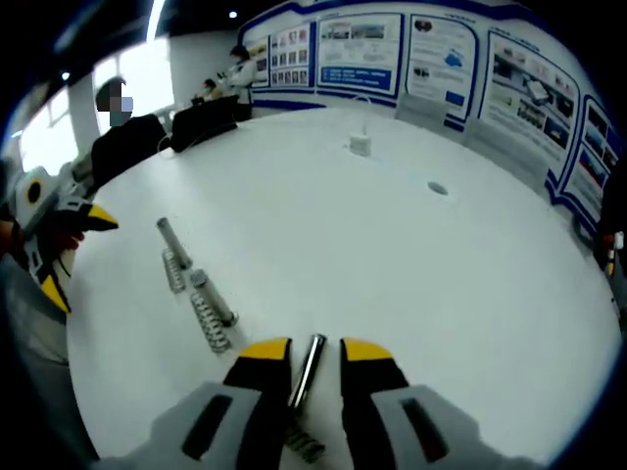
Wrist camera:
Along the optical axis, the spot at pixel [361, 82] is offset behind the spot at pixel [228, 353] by 1.658m.
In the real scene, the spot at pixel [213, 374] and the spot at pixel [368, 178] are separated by 0.319m, point to point.
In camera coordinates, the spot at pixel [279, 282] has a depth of 0.171m.
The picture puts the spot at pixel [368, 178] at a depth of 0.309m.
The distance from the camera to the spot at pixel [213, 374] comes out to 0.111m.
